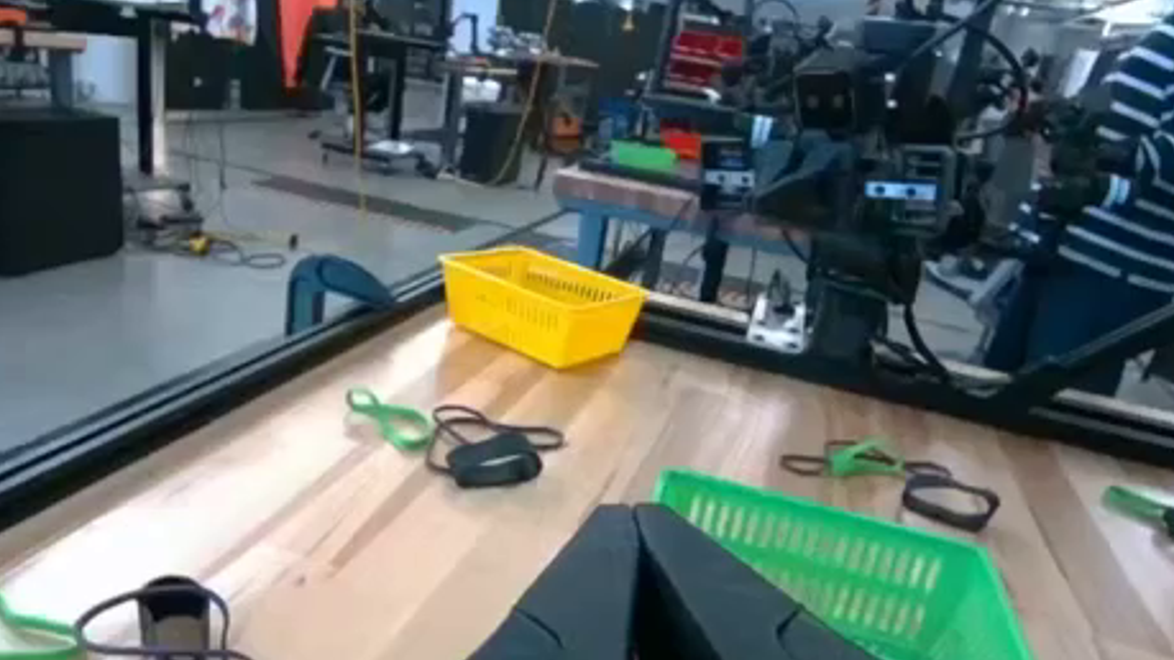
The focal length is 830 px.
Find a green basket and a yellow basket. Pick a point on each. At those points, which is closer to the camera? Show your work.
Green basket: at (896, 584), depth ~ 38.4 cm
Yellow basket: at (533, 303), depth ~ 64.9 cm
Depths: 38.4 < 64.9
Closer: green basket
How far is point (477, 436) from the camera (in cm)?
53.0
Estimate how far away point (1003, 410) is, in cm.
69.6
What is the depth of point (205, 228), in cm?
415.6
